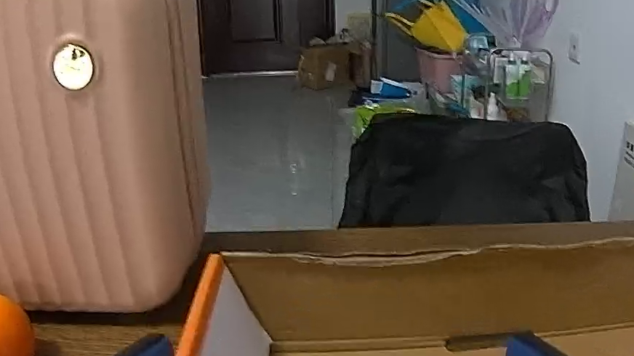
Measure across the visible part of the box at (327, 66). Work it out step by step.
Physical span ≈ 39.3 cm
Edges: (298, 66), (350, 66)
Apparent span = 350 − 298 = 52 px
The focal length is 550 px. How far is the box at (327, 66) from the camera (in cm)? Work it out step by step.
Distance = focal length × physical span ÷ apparent span = 550 × 39.3 ÷ 52 = 415.7 cm
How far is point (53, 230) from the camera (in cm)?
30.1
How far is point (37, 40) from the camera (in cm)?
25.2
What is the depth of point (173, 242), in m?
0.323
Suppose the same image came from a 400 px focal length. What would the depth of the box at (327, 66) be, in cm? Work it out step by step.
Distance = focal length × physical span ÷ apparent span = 400 × 39.3 ÷ 52 = 302.3 cm
